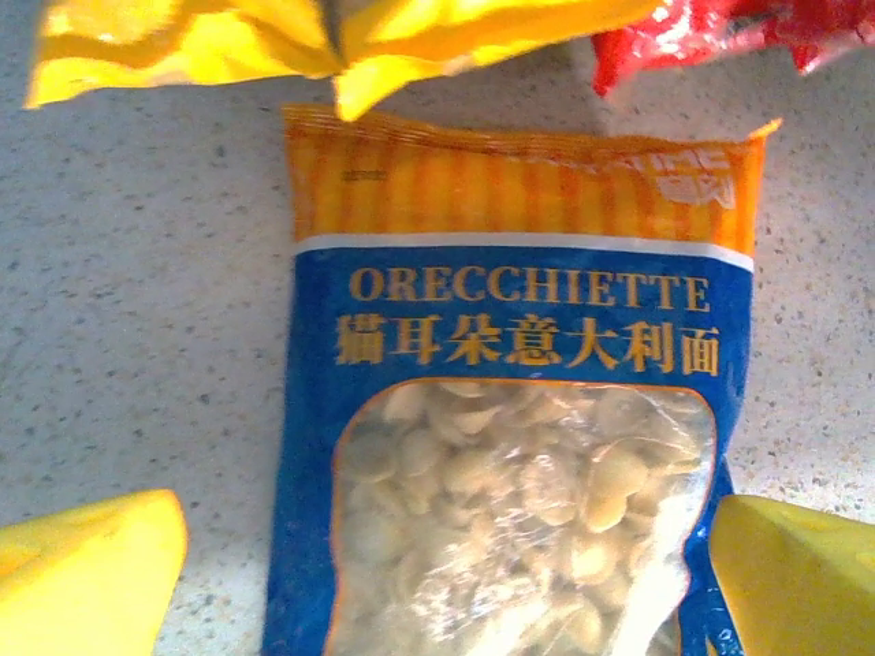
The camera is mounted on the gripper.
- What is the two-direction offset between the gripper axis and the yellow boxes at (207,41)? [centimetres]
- Shift 6.6 centimetres to the left and 7.7 centimetres up.
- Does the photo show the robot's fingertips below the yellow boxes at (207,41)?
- Yes.
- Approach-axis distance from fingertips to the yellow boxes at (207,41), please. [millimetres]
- I'd say 94 millimetres.
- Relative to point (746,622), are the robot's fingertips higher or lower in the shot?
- The robot's fingertips are higher in the shot.
